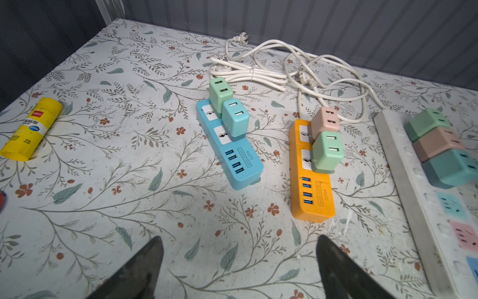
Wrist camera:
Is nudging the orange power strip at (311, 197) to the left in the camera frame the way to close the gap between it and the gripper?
yes

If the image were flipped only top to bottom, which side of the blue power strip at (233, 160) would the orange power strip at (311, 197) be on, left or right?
right

